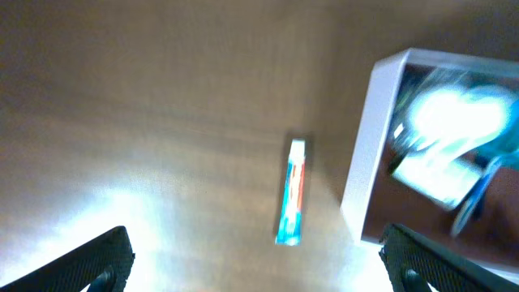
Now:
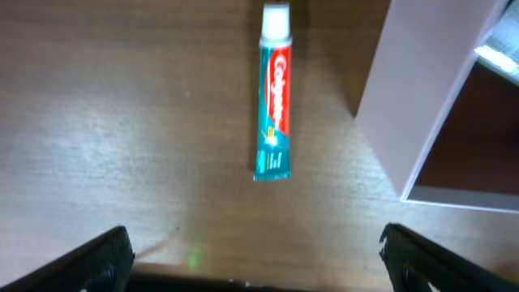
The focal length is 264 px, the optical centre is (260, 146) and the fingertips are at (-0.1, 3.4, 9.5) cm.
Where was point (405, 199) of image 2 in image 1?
[359, 242]
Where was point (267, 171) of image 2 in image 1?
[284, 238]
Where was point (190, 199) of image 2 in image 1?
[228, 253]
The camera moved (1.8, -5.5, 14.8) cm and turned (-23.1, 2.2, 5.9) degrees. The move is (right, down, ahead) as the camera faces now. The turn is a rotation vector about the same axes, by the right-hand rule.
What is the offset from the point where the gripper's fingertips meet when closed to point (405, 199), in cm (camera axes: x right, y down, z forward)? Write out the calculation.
Match in image 1: (359, 242)
Lens distortion: small
Corrected for the turn = (359, 242) rotated by (23.1, -2.2, -5.9) degrees = (346, 122)
Disparity in y = 122 - 199 = -77 px
Pixels from centre = 122 - 146 = -24 px
Depth = (focal length * move down - pixels from centre * move ahead) / disparity = (264 * (-5.5) - (-24) * 14.8) / (-77) = (-1452 - (-355.2)) / (-77) = -1096.8 / (-77) = 14.2 cm
Right of the camera = (x - centre x) * depth / focal length = (405 - 260) * 14.2 / 264 = 7.8 cm
Down from the camera = (y - centre y) * depth / focal length = (199 - 146) * 14.2 / 264 = 2.9 cm
From the fingertips = (right, down, depth) - fingertips = (7.8, 2.9, 14.2) - (-0.1, 3.4, 9.5) = (7.9, -0.5, 4.7) cm
Would closing now pinch that exact spot? no
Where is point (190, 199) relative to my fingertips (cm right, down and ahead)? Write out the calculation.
Match in image 1: (228, 253)
Lens distortion: small
Corrected for the turn = (228, 253) rotated by (23.1, -2.2, -5.9) degrees = (225, 145)
Disparity in y = 145 - 199 = -54 px
Pixels from centre = 145 - 146 = -1 px
Depth = (focal length * move down - pixels from centre * move ahead) / disparity = (264 * (-5.5) - (-1) * 14.8) / (-54) = (-1452 - (-14.8)) / (-54) = -1437.2 / (-54) = 26.6 cm
Right of the camera = (x - centre x) * depth / focal length = (190 - 260) * 26.6 / 264 = -7.1 cm
Down from the camera = (y - centre y) * depth / focal length = (199 - 146) * 26.6 / 264 = 5.3 cm
From the fingertips = (right, down, depth) - fingertips = (-7.1, 5.3, 26.6) - (-0.1, 3.4, 9.5) = (-7.0, 1.9, 17.1) cm
Would closing now pinch that exact spot? no
